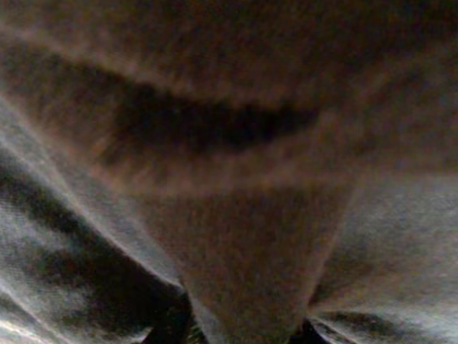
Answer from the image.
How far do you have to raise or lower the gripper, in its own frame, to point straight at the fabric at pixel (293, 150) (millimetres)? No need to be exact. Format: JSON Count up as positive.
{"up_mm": 49}

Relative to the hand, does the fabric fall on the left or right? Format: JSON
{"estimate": "right"}

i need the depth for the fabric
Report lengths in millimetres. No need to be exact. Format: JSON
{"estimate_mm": 63}

